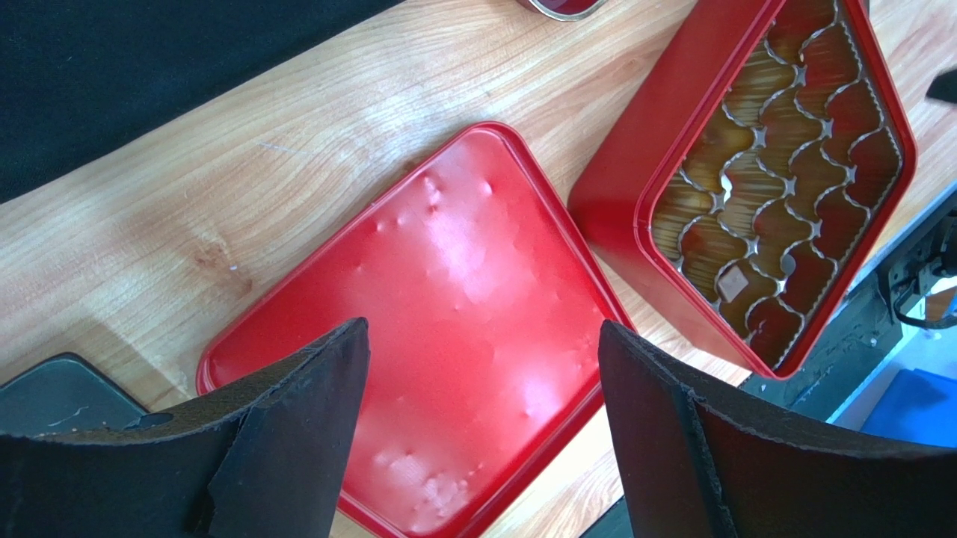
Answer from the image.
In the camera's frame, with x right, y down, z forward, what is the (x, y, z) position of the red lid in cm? -1.3, -0.6, 24.8
